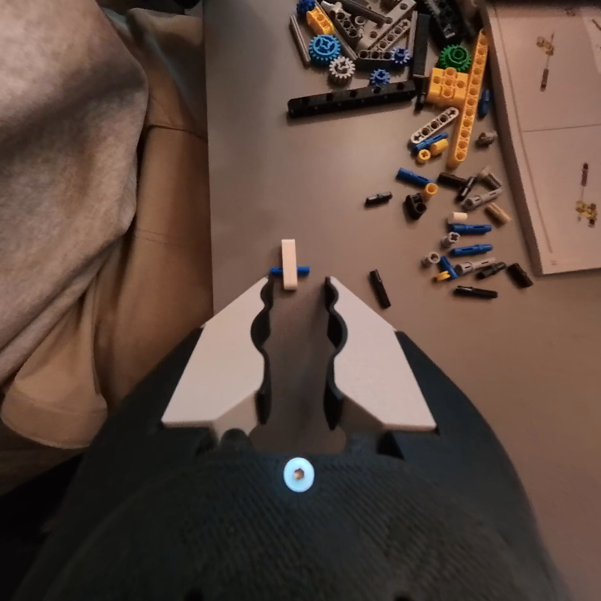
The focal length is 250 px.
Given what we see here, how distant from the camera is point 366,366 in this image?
0.078m

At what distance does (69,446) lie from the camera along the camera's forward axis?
0.170m

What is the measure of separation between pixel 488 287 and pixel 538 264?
0.110 ft

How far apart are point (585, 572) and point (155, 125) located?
1.243 feet

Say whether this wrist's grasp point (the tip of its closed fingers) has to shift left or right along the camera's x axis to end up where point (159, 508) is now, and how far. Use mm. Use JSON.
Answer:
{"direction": "left", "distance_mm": 25}

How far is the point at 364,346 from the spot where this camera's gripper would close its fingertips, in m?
0.076

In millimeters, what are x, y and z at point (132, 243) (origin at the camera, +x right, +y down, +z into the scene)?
(-120, -41, 180)

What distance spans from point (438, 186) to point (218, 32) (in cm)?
19.2

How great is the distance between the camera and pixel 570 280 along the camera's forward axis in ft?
0.517

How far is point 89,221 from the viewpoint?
0.498 feet

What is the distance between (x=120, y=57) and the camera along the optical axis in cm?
15.2

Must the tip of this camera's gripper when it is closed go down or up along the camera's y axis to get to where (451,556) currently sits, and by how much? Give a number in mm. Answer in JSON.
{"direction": "down", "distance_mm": 55}

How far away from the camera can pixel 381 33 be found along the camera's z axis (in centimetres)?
17.4

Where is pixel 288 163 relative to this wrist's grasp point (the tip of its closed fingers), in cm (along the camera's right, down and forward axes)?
(-0.8, -7.8, 1.6)

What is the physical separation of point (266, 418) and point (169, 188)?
0.175 metres

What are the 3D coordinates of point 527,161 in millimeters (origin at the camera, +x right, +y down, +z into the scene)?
(147, -90, 163)

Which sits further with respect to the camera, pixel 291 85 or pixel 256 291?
pixel 291 85

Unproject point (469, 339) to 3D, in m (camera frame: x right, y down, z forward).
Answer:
(0.102, 0.024, 0.153)

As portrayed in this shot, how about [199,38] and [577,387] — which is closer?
[577,387]

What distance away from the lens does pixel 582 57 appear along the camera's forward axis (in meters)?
0.172

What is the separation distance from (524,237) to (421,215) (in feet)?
0.221

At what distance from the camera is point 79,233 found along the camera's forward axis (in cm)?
15.1

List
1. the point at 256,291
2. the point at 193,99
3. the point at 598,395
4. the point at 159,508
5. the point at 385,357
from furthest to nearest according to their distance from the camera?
the point at 193,99 → the point at 598,395 → the point at 256,291 → the point at 385,357 → the point at 159,508

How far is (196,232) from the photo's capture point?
0.180 metres

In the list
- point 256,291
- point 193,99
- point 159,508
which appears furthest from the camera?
point 193,99

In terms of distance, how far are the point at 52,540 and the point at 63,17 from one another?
216mm

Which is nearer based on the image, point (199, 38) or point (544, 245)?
point (544, 245)
